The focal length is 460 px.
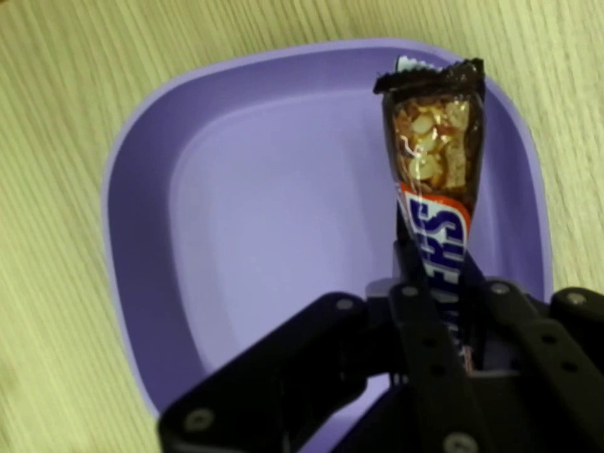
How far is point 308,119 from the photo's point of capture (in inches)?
8.41

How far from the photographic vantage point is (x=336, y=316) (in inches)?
4.54

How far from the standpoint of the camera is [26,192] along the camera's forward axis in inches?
9.91

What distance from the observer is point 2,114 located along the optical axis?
0.247 meters

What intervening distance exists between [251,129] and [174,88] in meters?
0.038

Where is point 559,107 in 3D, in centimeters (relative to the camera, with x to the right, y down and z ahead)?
(11.0, -5.1, 18.9)

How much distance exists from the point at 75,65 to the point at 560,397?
24.5 cm

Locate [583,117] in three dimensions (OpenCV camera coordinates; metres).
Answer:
(0.120, -0.047, 0.187)

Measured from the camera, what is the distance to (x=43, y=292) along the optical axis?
0.851 ft

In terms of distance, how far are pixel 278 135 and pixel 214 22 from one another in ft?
0.191

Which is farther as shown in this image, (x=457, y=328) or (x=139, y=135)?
(x=139, y=135)

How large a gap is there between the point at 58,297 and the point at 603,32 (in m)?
0.289

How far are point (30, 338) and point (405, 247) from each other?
219mm

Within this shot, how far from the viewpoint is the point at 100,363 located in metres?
0.259

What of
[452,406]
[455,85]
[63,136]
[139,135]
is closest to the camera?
[452,406]

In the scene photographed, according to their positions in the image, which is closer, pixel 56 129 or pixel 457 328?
pixel 457 328

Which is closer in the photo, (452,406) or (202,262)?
(452,406)

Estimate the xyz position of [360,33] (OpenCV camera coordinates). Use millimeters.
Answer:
(26, -85, 202)

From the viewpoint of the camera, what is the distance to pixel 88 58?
0.232 metres

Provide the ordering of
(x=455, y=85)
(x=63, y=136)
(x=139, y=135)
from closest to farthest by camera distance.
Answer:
(x=455, y=85) → (x=139, y=135) → (x=63, y=136)

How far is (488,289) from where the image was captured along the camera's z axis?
12.5cm

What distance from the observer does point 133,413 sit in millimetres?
259

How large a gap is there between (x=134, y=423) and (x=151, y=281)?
3.42 inches
